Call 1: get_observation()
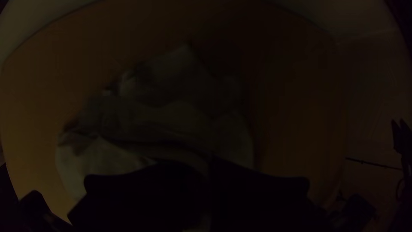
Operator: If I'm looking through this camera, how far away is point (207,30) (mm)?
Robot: approx. 233 mm
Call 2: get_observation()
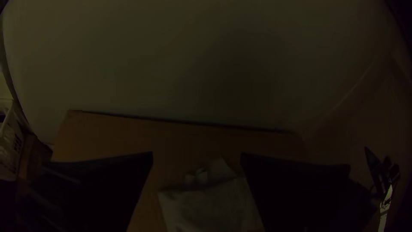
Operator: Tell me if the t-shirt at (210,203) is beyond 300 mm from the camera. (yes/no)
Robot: yes
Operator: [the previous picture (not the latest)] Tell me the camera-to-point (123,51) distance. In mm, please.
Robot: approx. 200 mm
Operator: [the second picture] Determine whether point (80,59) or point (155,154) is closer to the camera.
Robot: point (80,59)
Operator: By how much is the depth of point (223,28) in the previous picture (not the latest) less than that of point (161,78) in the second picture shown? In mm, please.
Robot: 164 mm
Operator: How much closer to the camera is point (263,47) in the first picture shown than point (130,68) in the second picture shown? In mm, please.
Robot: 92 mm
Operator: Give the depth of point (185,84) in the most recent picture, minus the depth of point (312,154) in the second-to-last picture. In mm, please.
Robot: 135 mm
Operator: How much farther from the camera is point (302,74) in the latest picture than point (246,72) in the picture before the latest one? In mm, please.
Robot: 223 mm
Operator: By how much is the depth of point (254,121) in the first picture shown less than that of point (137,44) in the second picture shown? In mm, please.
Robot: 56 mm
